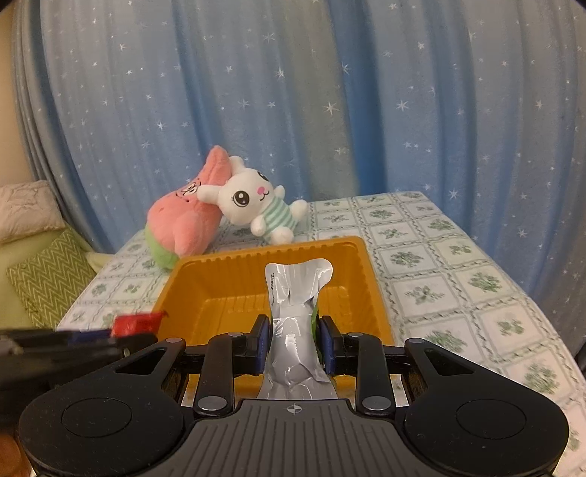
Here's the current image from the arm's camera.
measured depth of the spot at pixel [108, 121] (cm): 83.0
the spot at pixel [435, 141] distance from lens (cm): 61.8
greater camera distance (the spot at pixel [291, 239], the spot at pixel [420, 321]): spot at pixel [291, 239]
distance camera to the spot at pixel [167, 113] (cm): 76.5
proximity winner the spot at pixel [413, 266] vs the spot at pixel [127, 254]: spot at pixel [413, 266]
